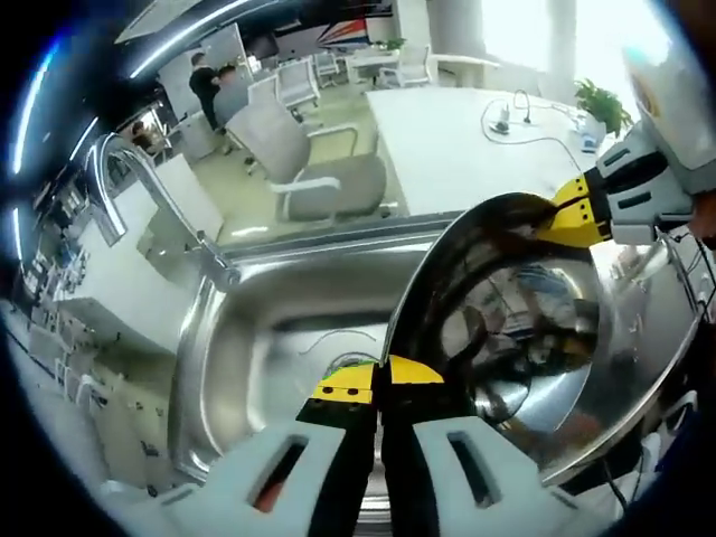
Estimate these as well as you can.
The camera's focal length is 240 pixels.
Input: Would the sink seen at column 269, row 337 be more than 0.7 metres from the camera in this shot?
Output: no
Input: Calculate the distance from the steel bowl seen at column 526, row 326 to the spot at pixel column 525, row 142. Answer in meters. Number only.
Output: 0.765
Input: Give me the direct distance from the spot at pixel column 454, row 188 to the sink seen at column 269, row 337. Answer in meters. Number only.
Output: 0.493
